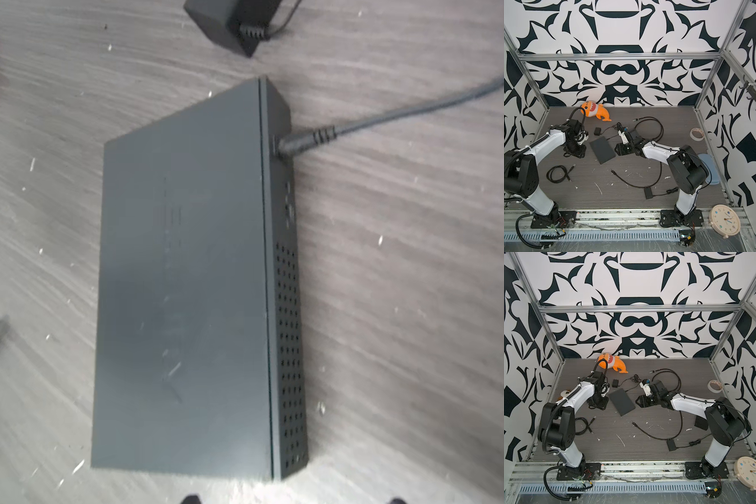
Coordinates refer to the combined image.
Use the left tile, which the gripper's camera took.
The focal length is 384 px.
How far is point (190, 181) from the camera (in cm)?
18.0
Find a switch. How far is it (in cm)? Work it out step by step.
Pixel: (183, 283)
Endpoints: (199, 476), (213, 96)
Size in pixels = √((213 - 199)² + (476 - 96)²) = 380 px
Real size ≈ 15.8 cm
Depth = focal length × real size / size in pixels = 384 × 15.8 / 380 = 16.0 cm
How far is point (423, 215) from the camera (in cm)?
15.6
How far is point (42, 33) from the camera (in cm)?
30.6
